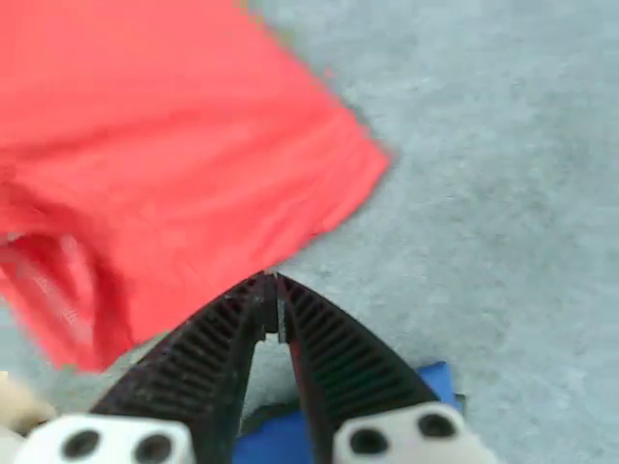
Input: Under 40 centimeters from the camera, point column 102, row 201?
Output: yes
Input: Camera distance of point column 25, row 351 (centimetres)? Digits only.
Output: 25
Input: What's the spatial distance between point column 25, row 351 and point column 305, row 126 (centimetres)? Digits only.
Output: 21
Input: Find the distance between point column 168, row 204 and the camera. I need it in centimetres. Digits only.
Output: 24
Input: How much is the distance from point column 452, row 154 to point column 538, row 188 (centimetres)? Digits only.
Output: 6
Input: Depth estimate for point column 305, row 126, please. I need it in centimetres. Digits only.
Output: 23
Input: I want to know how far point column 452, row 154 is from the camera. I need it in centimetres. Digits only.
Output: 25
